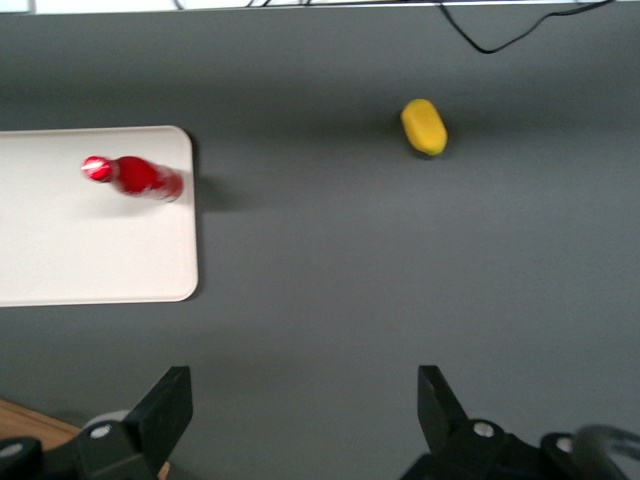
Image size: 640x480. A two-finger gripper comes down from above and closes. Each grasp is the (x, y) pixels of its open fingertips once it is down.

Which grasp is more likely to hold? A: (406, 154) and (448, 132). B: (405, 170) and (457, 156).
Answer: A

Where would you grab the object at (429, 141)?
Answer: [[399, 142], [442, 118]]

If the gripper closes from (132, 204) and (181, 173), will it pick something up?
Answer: No

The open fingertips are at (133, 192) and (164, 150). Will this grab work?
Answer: No

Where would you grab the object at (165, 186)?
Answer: [[114, 195], [125, 153]]

